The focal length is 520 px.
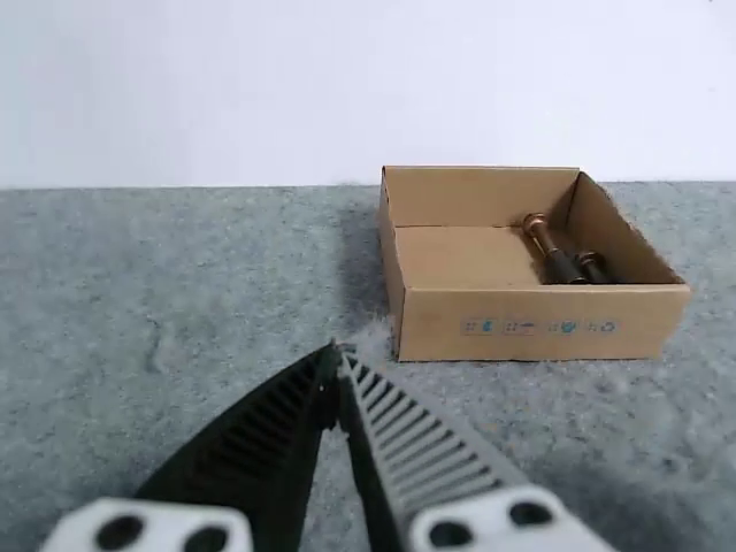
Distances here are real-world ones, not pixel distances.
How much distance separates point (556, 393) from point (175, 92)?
36.0cm

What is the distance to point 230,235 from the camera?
400 millimetres

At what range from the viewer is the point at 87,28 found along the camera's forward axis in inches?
15.23

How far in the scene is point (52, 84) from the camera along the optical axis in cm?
40.8

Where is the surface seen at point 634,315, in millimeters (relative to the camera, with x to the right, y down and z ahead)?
(142, 21, 278)

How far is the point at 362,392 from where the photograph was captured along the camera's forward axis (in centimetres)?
11.1

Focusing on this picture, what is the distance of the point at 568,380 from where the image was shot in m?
0.285

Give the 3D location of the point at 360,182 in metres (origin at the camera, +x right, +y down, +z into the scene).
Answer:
(-0.007, -0.086, 0.475)

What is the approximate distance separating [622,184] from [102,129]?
0.464m

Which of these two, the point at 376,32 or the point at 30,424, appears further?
the point at 376,32

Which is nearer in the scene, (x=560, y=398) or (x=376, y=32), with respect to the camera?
(x=560, y=398)

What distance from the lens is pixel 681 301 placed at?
27.3 cm

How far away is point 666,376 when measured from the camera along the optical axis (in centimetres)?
28.9

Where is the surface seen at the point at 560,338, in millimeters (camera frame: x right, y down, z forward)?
(106, 34, 286)

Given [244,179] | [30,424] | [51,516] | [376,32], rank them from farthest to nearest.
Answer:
[244,179] → [376,32] → [30,424] → [51,516]

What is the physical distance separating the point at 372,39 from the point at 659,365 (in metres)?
0.307

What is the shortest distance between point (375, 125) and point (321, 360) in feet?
1.175

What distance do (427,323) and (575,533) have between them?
0.204 meters

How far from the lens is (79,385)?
27.4 centimetres

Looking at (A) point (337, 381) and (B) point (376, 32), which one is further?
(B) point (376, 32)

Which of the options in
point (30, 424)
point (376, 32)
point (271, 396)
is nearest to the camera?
point (271, 396)

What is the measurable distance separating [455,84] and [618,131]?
159mm

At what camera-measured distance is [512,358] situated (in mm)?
293
